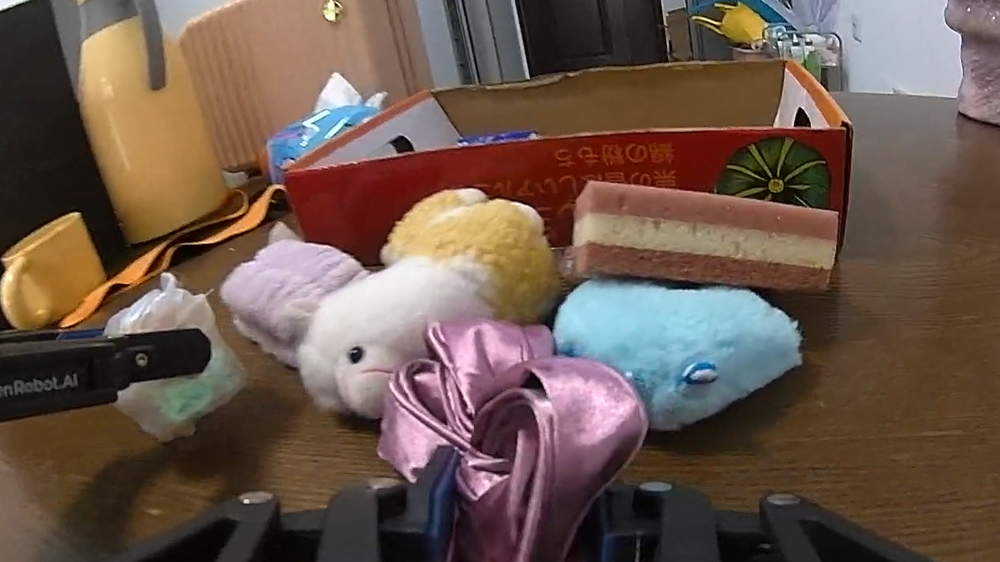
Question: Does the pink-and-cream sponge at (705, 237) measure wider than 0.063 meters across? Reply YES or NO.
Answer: NO

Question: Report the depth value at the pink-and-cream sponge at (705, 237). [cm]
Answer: 20.1 centimeters

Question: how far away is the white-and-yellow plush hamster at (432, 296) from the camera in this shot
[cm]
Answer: 21.7 centimeters

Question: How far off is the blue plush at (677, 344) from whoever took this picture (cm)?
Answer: 17.7 centimeters

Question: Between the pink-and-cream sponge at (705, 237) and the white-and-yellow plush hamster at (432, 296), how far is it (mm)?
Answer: 102 millimeters

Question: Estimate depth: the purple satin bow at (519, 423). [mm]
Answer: 119 millimeters

